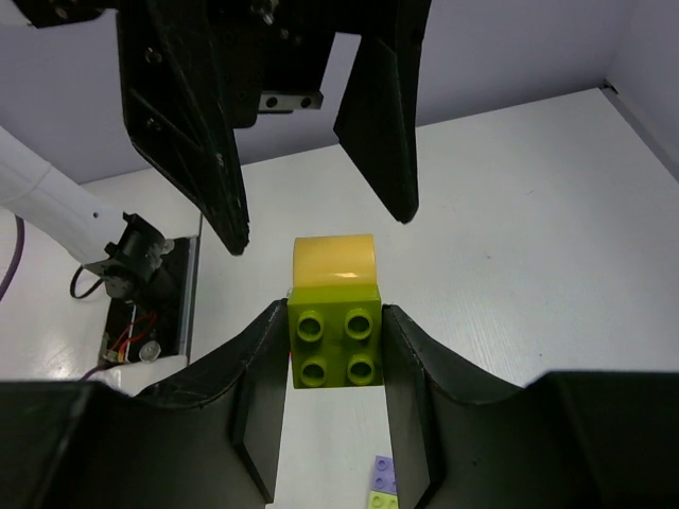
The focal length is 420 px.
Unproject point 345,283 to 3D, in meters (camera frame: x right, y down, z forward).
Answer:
(0.004, 0.011, 0.156)

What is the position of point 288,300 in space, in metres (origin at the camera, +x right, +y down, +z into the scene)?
(-0.016, 0.016, 0.143)

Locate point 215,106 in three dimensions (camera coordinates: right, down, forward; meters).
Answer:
(-0.040, -0.049, 0.139)

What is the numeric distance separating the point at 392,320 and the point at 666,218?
59.5 centimetres

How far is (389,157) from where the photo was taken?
189 millimetres

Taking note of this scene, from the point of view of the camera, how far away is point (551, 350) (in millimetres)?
473

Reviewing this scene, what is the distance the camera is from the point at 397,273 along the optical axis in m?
0.565

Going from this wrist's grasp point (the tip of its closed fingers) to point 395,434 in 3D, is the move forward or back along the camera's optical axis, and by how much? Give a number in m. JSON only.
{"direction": "back", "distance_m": 0.040}

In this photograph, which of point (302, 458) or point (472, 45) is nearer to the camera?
point (302, 458)

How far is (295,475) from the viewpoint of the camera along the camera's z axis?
1.460ft

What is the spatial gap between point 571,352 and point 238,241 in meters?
0.456

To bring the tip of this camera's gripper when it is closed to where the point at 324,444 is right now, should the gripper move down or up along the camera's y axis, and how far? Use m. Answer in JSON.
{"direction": "down", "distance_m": 0.191}

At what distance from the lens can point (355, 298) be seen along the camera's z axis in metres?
0.140

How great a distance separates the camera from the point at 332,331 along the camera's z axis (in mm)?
140

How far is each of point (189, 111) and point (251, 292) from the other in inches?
18.31

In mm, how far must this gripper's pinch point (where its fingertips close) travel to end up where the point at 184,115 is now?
91

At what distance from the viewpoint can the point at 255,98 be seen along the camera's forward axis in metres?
0.192

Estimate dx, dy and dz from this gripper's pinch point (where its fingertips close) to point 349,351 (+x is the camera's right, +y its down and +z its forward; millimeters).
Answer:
(5, 13, -8)

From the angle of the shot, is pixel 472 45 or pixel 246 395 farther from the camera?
pixel 472 45

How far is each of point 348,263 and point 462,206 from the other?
1.614 ft

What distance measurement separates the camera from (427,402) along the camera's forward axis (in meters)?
0.067

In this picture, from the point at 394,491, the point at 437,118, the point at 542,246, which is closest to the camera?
the point at 394,491

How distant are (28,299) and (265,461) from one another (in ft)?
2.399

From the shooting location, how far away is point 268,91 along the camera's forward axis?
20.4 centimetres

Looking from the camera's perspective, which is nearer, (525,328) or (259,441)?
(259,441)

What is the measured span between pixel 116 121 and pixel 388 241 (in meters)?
0.501

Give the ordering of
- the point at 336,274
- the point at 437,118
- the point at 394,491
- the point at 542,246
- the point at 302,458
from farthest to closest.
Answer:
the point at 437,118 > the point at 542,246 > the point at 302,458 > the point at 394,491 > the point at 336,274
